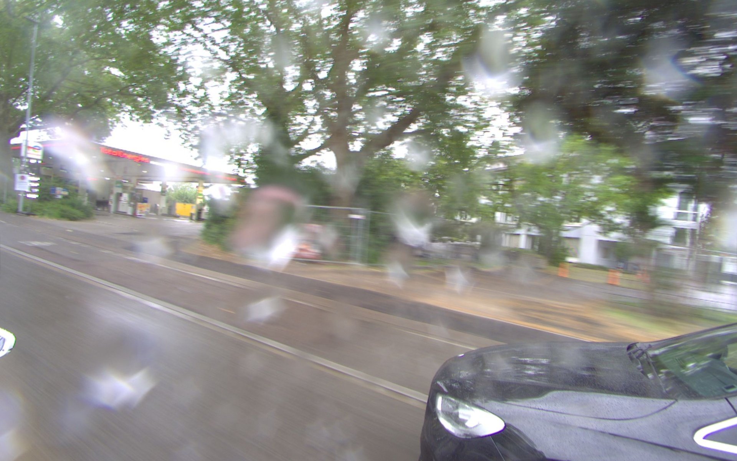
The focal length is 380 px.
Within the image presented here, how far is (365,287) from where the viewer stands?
944cm

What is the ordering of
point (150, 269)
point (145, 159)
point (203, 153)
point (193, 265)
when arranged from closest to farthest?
point (150, 269) → point (193, 265) → point (203, 153) → point (145, 159)

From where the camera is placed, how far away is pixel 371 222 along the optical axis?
15210 mm

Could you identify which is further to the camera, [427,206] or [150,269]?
[427,206]

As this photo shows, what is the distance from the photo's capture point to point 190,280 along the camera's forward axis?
8438mm

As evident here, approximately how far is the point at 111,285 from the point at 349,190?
364 inches

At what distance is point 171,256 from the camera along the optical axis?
11.9m

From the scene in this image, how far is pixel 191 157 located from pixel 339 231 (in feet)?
76.9

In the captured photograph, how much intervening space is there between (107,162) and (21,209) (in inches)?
783

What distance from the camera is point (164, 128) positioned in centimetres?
2696

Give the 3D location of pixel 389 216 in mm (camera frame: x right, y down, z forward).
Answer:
(744, -907, 14978)

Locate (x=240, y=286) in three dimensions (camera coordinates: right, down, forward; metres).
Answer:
(-2.87, 0.98, 8.41)

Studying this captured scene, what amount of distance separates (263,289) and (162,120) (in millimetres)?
27098

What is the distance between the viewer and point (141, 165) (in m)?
37.7

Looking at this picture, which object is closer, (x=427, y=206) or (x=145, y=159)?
(x=145, y=159)

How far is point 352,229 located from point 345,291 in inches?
250

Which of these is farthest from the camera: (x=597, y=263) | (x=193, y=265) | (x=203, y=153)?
(x=597, y=263)

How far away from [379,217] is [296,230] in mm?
4601

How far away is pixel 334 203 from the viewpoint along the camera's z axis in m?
15.0

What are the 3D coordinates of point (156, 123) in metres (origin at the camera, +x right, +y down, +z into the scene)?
(-16.86, -8.87, 29.79)

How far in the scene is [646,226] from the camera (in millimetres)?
8700

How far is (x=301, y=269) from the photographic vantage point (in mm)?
12075

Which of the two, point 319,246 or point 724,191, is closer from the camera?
point 724,191
